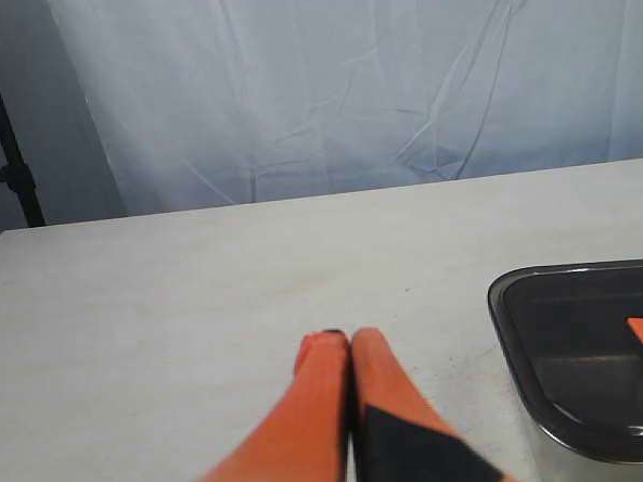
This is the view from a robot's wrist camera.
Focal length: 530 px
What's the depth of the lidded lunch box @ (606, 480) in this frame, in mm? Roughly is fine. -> 258 mm
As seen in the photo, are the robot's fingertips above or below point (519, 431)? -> above
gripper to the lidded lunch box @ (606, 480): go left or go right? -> right
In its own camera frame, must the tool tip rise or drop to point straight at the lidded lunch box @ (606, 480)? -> down
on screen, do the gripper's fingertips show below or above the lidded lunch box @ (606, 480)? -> above
